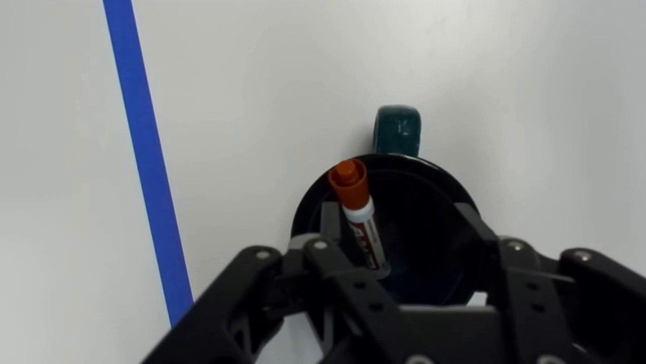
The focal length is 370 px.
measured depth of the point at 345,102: 0.29 m
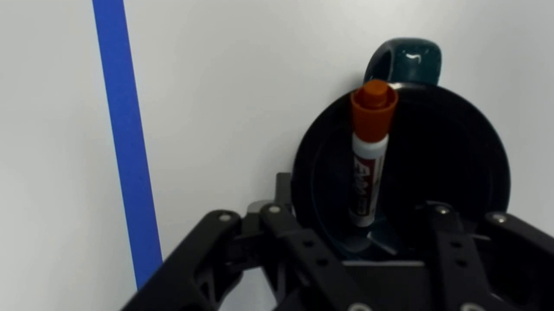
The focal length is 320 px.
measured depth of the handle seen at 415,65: 0.16 m
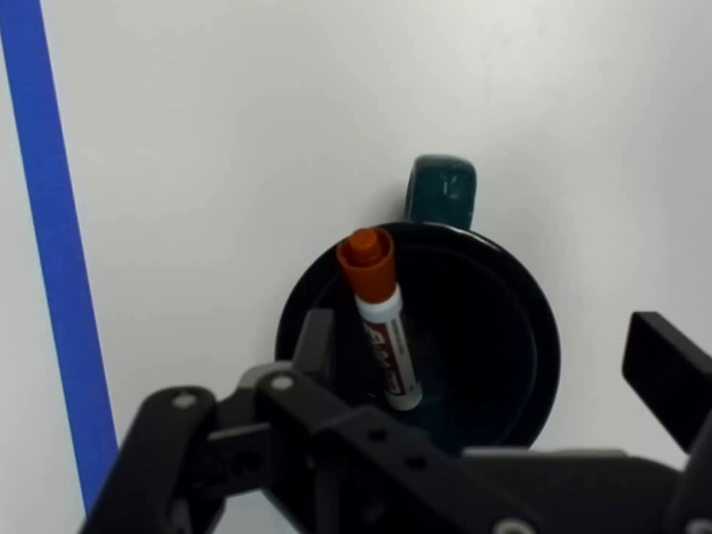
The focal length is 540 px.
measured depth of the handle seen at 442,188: 0.21 m
